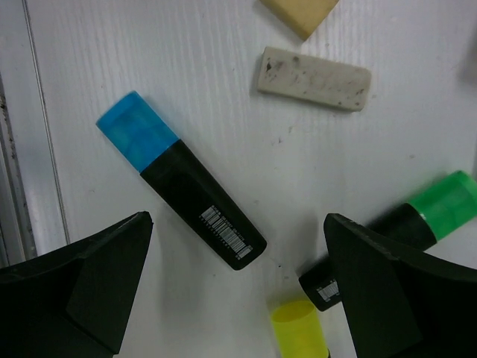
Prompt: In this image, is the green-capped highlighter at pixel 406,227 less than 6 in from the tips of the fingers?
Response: yes

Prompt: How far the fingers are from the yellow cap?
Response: roughly 2.8 in

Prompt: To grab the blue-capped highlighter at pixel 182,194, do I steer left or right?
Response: left

